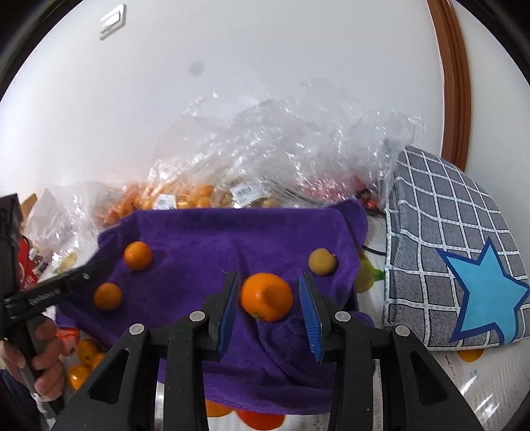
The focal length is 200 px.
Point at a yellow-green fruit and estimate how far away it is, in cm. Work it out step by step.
Pixel: (322, 261)
Edges: (318, 275), (327, 249)
Apparent span = √((327 − 318)² + (275 − 249)²) = 28 px
True span ≈ 2.7 cm
Distance = focal length × true span ÷ apparent span = 200 × 2.7 ÷ 28 = 19.3 cm
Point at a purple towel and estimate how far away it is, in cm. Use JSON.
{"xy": [205, 239], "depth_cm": 27.3}
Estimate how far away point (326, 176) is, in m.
0.281
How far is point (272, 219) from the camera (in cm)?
25.8
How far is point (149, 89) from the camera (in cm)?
32.1
